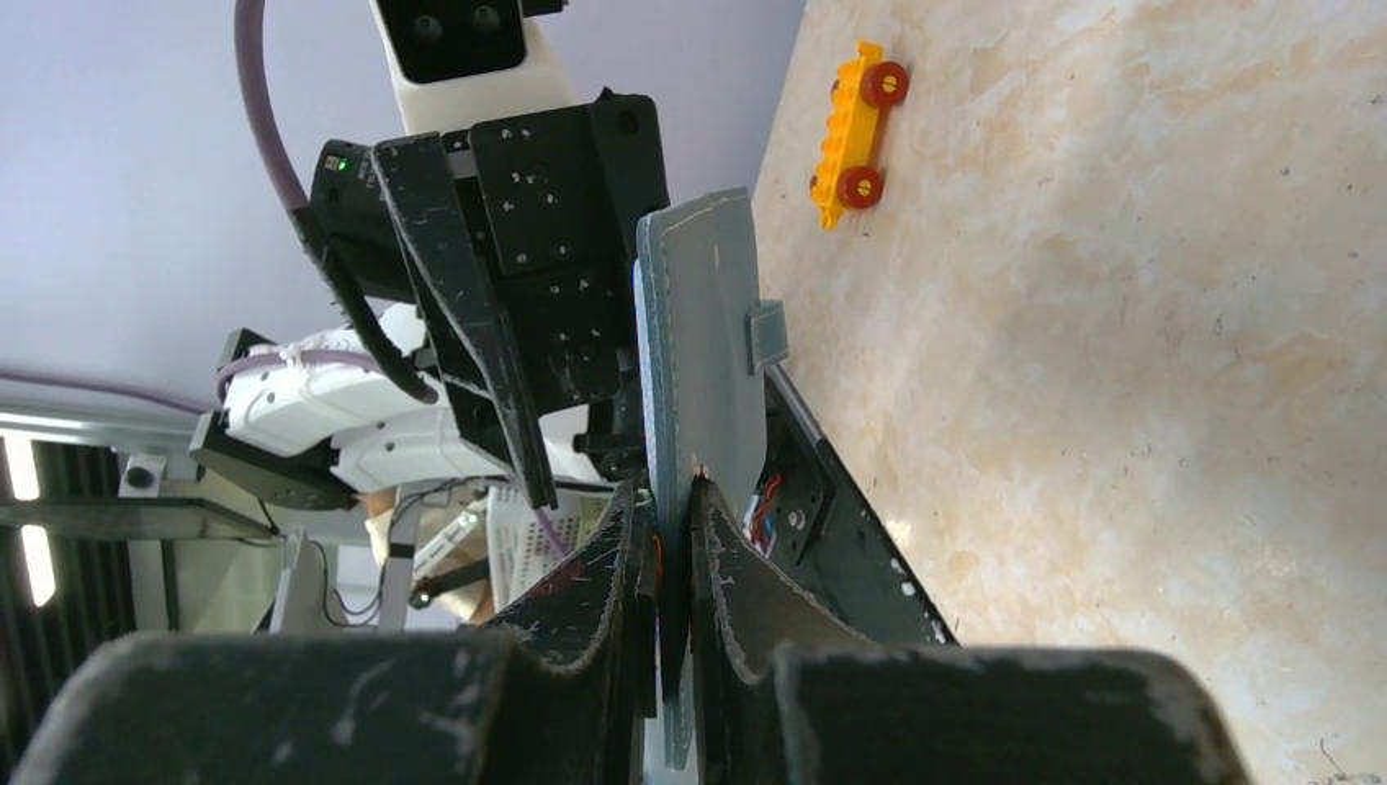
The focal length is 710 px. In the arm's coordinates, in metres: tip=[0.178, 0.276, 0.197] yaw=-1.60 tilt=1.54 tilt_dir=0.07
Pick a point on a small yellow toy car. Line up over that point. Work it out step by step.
Small yellow toy car: pixel (874, 80)
Where the gripper would land: (1303, 584)
Gap right in the image ~ -0.077 m
Gap up in the image ~ 0.345 m
Image right, in the arm's axes = (cos(yaw), sin(yaw)) = (cos(-1.60), sin(-1.60)) = (-0.029, -1.000)
Image up, in the arm's axes = (-sin(yaw), cos(yaw)) = (1.000, -0.029)
Move = gap right * image right + gap up * image up = -0.077 * (-0.029, -1.000) + 0.345 * (1.000, -0.029) = (0.347, 0.067) m
Target = tip + move = (0.178, 0.276) + (0.347, 0.067) = (0.525, 0.343) m
Distance to move = sqrt(0.347**2 + 0.067**2) = 0.353 m
Lined up before the move (within 0.02 m)? 0.353 >= 0.02, so no
